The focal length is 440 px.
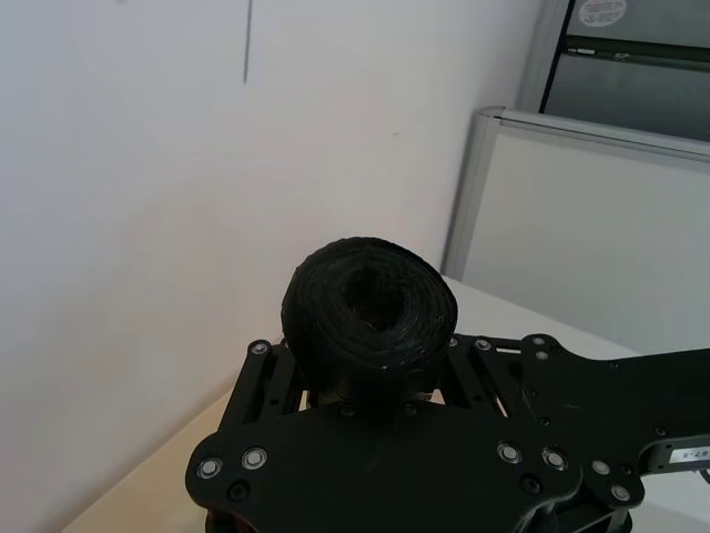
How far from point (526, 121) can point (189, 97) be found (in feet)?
1.807

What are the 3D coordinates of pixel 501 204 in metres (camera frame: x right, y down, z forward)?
(0.245, -0.105, 0.722)

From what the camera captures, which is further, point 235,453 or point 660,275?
point 660,275

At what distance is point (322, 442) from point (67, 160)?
17.4 cm

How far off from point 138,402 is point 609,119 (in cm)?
89.2

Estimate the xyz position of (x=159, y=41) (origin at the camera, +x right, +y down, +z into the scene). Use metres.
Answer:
(-0.097, -0.112, 0.214)

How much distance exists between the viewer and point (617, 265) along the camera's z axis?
0.679 m

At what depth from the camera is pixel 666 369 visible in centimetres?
17.8

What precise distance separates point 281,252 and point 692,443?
0.957ft

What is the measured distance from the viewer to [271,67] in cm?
28.4

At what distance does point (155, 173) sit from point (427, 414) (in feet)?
0.639

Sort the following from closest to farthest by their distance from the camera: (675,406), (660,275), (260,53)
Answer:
(675,406), (260,53), (660,275)

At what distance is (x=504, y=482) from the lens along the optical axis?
11.7 centimetres

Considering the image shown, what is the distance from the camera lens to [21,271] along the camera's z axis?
0.654 feet

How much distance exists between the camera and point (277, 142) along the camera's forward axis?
31.6 cm

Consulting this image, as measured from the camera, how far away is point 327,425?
13.1cm

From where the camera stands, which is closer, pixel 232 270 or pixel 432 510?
pixel 432 510

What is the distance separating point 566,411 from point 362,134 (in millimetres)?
314

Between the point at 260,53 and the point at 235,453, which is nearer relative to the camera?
the point at 235,453

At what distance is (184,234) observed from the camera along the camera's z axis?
27.4 cm

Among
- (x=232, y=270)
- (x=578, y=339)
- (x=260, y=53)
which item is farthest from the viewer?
(x=578, y=339)

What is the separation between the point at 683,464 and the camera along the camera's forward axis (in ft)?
0.539

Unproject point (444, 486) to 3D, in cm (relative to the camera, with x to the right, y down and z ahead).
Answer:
(2.4, 5.8, 11.6)
